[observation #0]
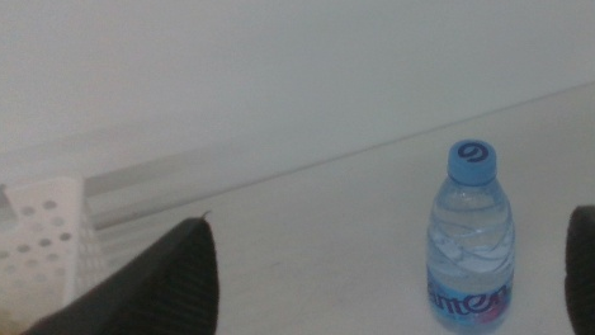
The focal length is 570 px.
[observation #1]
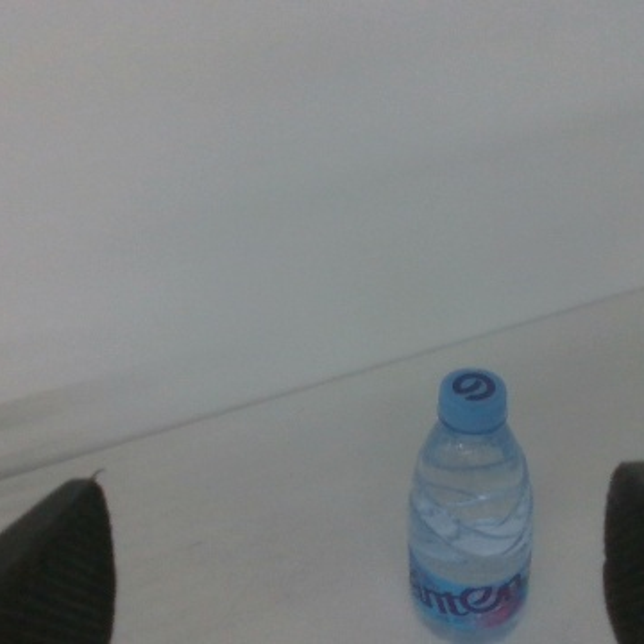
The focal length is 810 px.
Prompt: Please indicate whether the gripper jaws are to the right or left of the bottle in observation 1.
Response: left

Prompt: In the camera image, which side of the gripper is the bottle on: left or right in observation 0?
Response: right

